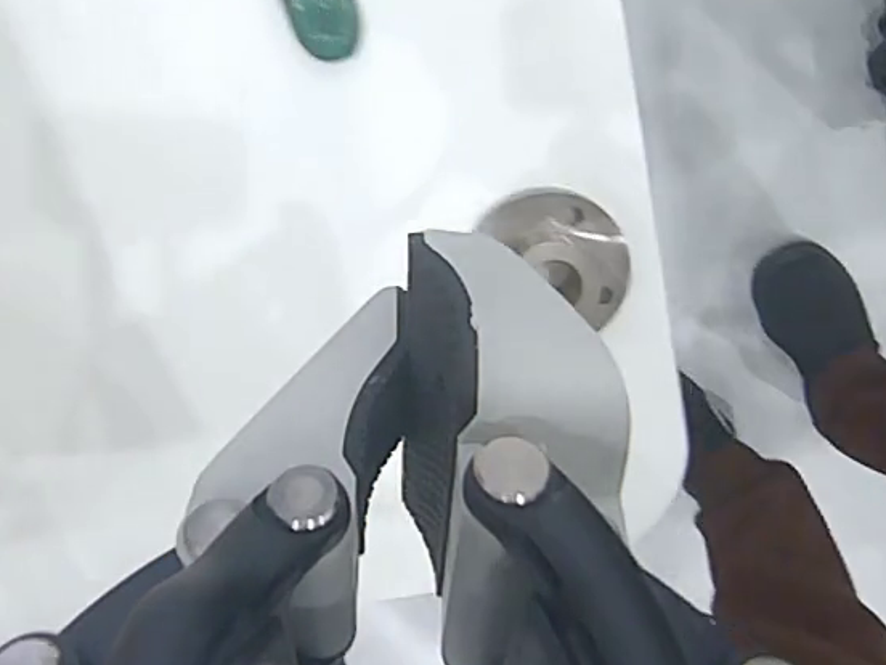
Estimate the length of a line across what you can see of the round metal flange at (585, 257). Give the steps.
Actual size ≈ 4.9 cm
Edge pixels: (512, 196), (626, 291)
Size in pixels = √((626 − 512)² + (291 − 196)²) = 148 px
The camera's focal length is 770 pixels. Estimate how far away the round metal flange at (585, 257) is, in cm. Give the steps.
Depth = focal length × actual size / size in pixels = 770 × 4.9 / 148 = 25.5 cm
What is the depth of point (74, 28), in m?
0.245
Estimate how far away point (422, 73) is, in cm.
24.5
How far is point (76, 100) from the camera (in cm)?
25.3
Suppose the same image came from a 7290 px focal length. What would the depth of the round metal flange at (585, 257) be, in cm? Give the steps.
Depth = focal length × actual size / size in pixels = 7290 × 4.9 / 148 = 241.4 cm
